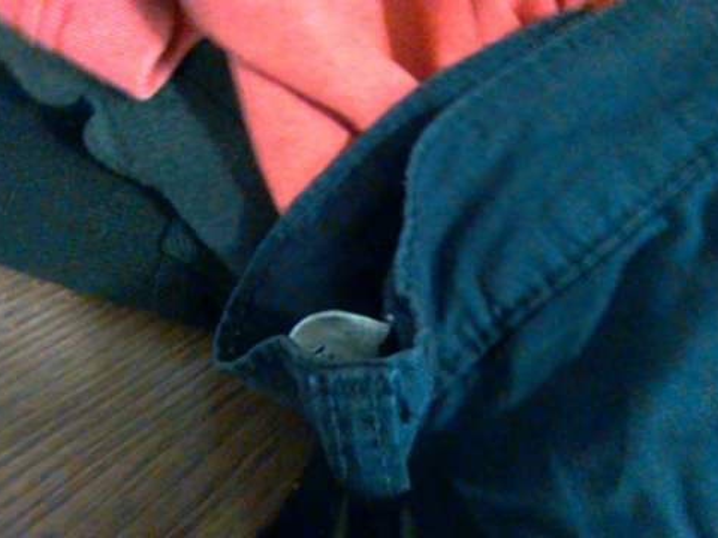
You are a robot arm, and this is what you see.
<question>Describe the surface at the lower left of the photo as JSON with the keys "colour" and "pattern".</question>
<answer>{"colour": "brown", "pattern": "wood-like grain"}</answer>
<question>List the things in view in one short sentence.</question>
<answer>A dark blue stitched garment with a pale piece showing in its opening, a coral-red cloth and a dark grey-green cloth lie on a brown surface.</answer>
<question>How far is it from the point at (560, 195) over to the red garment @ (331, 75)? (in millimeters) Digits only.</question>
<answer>49</answer>
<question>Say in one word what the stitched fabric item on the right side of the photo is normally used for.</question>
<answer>Wearing</answer>
